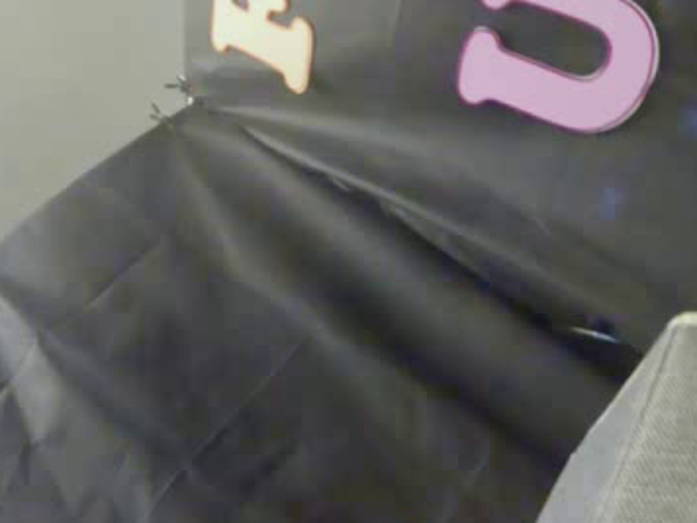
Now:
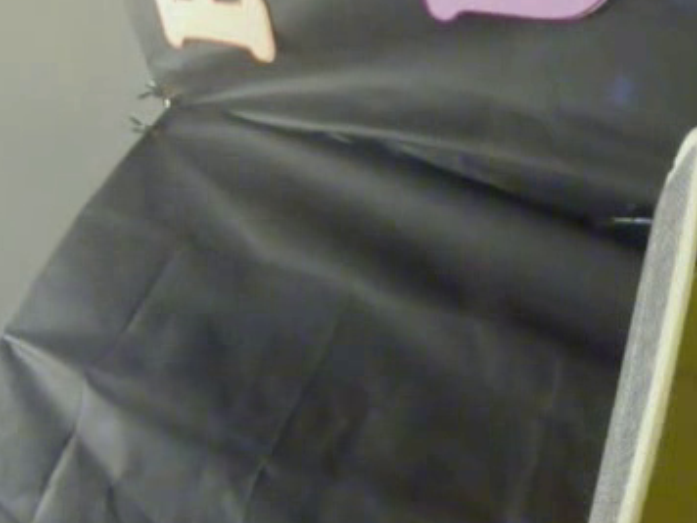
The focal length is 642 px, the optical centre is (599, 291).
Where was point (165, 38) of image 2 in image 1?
[210, 39]
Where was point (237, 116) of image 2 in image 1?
[251, 134]
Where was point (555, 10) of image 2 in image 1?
[571, 120]
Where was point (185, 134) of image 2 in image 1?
[197, 136]
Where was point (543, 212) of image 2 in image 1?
[506, 300]
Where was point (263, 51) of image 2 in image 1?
[295, 81]
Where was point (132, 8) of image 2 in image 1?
[189, 1]
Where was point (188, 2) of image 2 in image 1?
[243, 13]
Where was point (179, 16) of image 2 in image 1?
[229, 23]
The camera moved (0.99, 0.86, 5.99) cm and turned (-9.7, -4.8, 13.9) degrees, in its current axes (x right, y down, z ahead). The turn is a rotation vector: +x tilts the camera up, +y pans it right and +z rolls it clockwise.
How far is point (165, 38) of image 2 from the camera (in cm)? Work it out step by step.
In image 1: (210, 39)
Lens distortion: too large to triangulate
Depth by eye ≈ 104.4 cm
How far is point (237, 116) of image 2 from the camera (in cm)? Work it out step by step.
In image 1: (251, 134)
Lens distortion: too large to triangulate
Depth by eye ≈ 120.2 cm
